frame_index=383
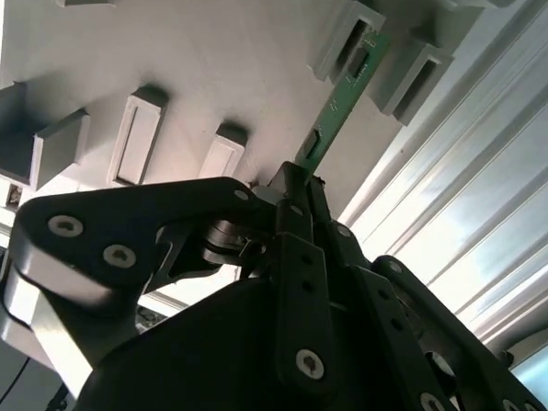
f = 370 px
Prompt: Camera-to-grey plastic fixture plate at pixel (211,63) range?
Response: 0.184 m

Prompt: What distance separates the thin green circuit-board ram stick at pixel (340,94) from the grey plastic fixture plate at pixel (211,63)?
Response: 0.070 m

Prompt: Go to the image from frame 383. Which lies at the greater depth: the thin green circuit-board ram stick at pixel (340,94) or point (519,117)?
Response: point (519,117)

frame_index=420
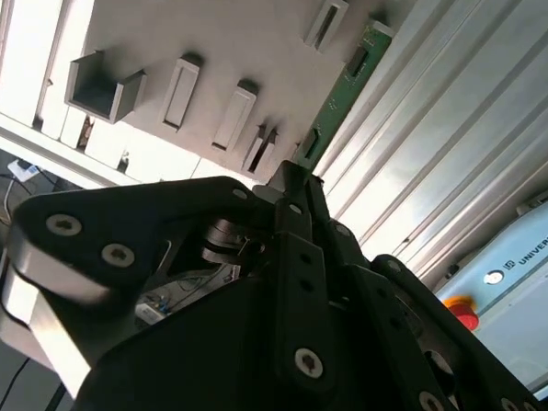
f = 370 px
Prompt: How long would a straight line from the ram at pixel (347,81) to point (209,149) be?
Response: 0.178 m

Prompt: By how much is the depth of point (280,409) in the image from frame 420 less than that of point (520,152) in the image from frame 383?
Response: 0.148 m

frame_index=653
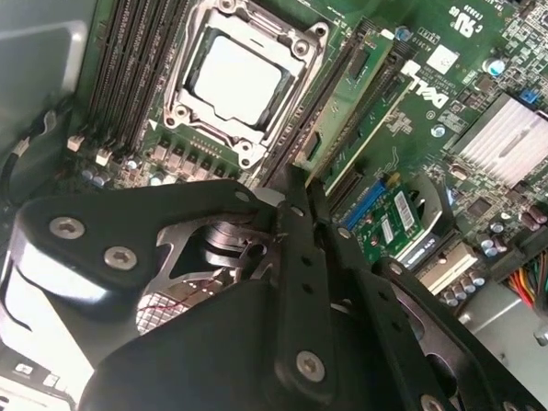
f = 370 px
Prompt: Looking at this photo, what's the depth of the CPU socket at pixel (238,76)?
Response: 0.213 m

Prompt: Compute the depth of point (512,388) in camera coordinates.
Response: 0.089 m

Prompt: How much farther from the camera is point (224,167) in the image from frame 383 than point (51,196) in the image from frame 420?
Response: 0.124 m

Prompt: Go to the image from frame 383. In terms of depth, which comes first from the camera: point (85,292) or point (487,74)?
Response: point (85,292)

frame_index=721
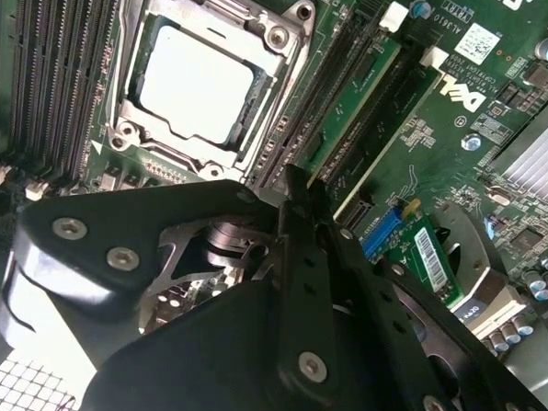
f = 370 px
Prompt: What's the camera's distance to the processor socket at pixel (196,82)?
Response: 0.157 m

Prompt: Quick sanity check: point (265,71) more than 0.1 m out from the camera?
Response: yep

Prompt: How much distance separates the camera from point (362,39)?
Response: 0.147 m

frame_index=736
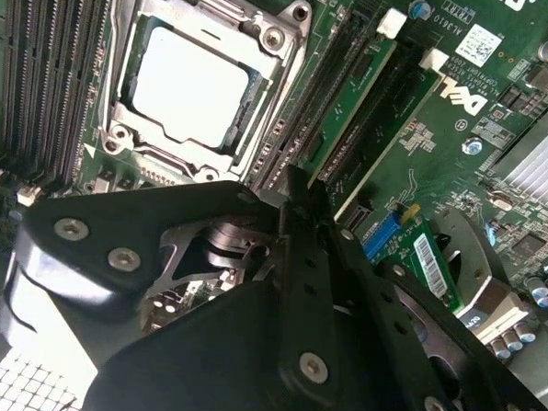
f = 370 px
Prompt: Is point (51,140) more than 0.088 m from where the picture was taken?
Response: yep

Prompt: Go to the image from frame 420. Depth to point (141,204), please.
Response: 0.091 m

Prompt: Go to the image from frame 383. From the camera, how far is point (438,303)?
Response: 0.113 m

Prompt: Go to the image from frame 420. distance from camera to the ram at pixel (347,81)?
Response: 0.164 m

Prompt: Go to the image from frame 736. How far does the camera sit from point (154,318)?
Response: 0.231 m

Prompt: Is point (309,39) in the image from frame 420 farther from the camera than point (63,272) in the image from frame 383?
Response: yep

